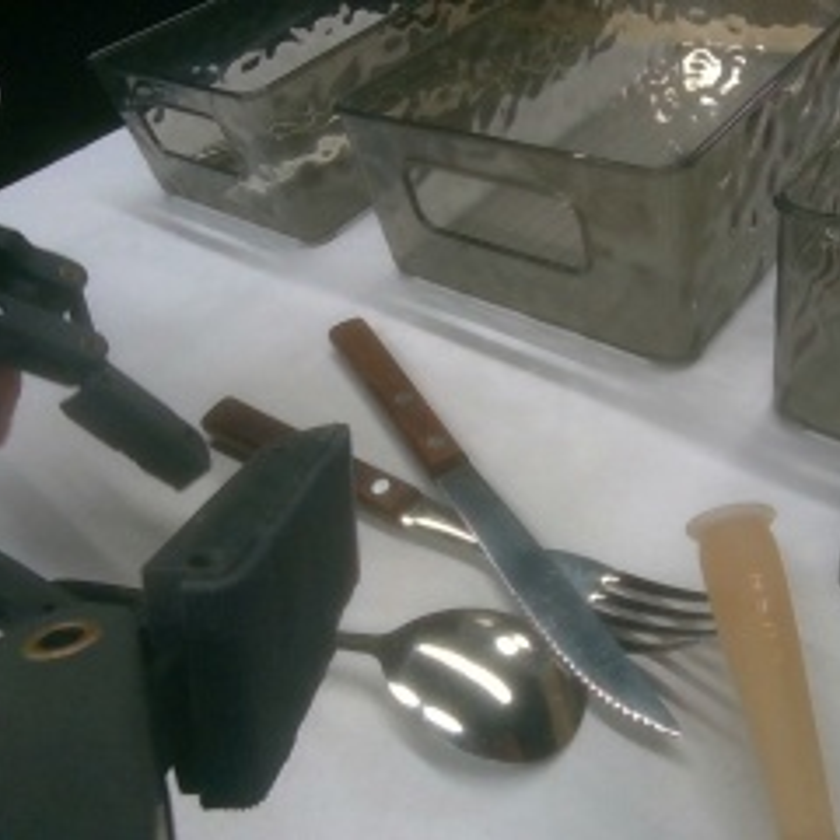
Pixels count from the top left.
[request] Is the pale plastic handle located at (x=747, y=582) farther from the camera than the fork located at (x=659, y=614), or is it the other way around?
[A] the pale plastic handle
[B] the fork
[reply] [B]
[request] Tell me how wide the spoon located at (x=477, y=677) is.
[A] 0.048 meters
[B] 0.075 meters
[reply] [A]
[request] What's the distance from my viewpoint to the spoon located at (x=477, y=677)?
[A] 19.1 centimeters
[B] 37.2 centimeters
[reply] [A]
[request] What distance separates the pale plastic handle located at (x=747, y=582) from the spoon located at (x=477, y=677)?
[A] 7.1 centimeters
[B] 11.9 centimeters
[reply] [A]
